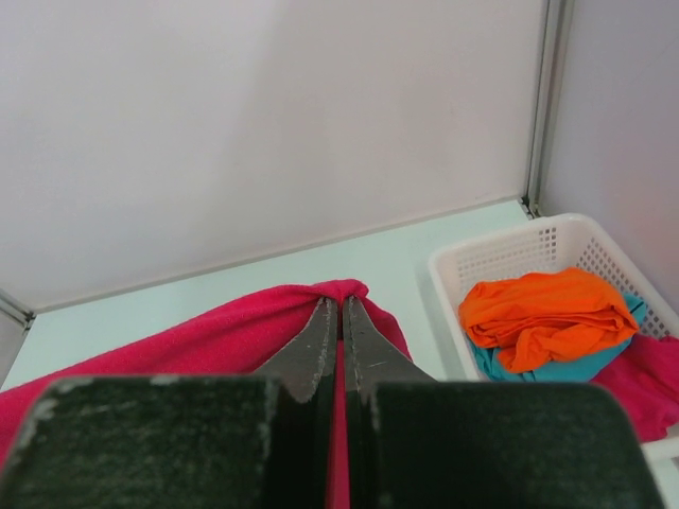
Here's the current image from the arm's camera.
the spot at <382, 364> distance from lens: 86 millimetres
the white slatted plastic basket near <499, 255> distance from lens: 668 millimetres
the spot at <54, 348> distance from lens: 872 millimetres
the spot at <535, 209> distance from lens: 830 millimetres
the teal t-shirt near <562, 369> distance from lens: 499 millimetres
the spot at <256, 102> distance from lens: 663 millimetres
